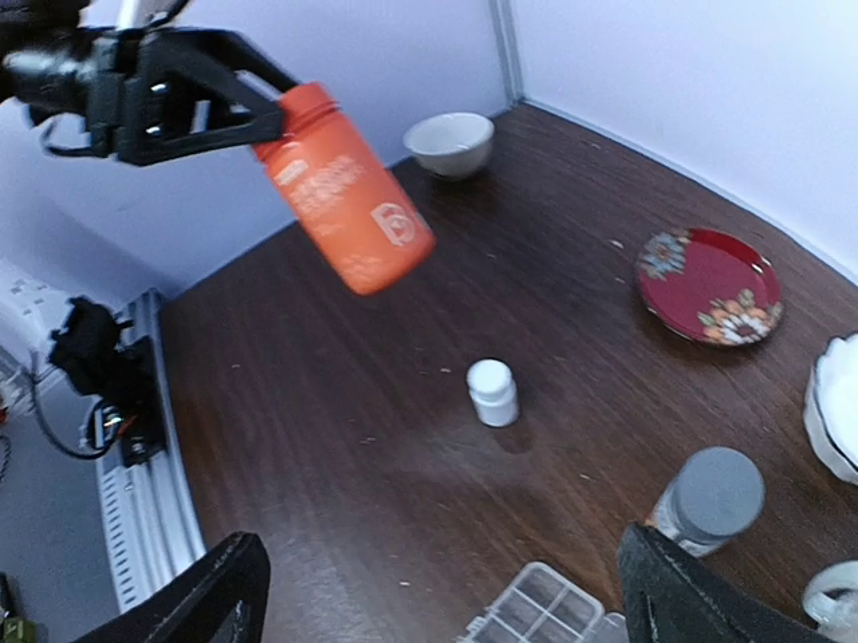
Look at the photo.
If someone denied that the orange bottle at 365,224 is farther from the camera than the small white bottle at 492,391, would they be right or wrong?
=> right
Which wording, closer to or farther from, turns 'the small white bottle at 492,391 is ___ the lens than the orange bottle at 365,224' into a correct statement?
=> farther from
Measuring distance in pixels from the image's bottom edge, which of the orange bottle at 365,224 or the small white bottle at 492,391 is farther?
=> the orange bottle
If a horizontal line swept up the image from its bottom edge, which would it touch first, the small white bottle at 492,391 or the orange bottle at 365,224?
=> the small white bottle
